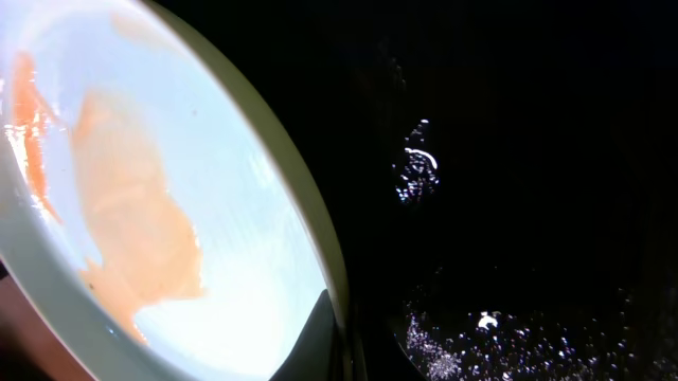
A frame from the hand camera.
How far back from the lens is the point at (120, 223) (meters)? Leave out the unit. 0.151
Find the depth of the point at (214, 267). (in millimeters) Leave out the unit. 134
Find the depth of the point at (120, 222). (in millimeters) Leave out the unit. 151
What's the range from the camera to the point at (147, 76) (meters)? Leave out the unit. 0.110
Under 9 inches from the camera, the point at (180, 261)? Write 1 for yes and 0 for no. 1
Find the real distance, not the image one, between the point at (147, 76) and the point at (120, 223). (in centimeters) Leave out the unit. 7.4
